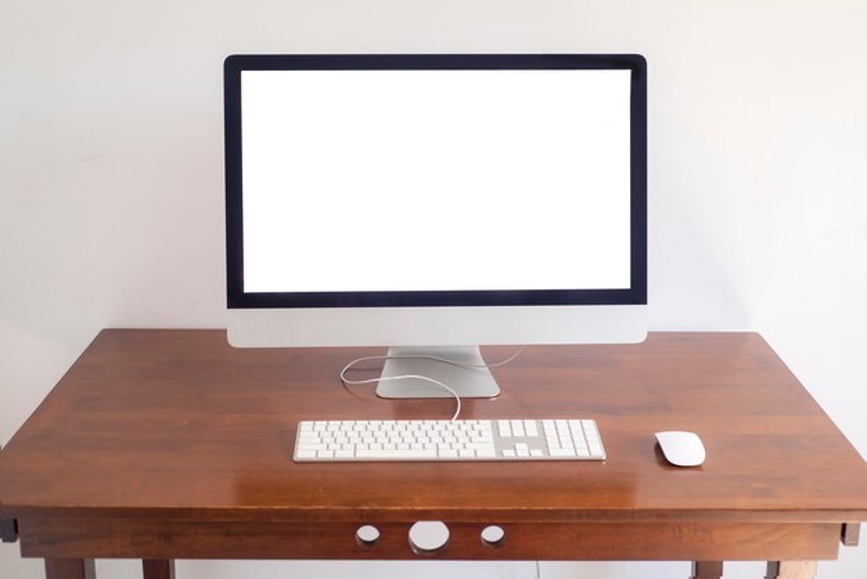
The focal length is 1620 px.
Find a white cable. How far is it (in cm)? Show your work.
Location: (421, 377)
Edges: (341, 371), (522, 351)
Span in the image = sqrt((522 - 341)**2 + (371 - 351)**2) = 182 px
True span ~ 29.1 cm
Distance = focal length * true span / span in the image = 1620 * 29.1 / 182 = 259.0 cm
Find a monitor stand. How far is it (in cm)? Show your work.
Location: (436, 371)
Edges: (382, 373), (492, 376)
Span in the image = sqrt((492 - 382)**2 + (376 - 373)**2) = 110 px
True span ~ 17.1 cm
Distance = focal length * true span / span in the image = 1620 * 17.1 / 110 = 251.8 cm
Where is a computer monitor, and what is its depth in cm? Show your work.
Location: (436, 204)
Edges: (229, 208), (644, 200)
Span in the image = sqrt((644 - 229)**2 + (208 - 200)**2) = 415 px
True span ~ 62.5 cm
Distance = focal length * true span / span in the image = 1620 * 62.5 / 415 = 244.0 cm
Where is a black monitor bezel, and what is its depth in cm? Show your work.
Location: (435, 63)
Edges: (227, 171), (643, 183)
Span in the image = sqrt((643 - 227)**2 + (183 - 171)**2) = 416 px
True span ~ 62.2 cm
Distance = focal length * true span / span in the image = 1620 * 62.2 / 416 = 242.2 cm
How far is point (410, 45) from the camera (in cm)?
264.4
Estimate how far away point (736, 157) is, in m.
2.689
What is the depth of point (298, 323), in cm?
244.3
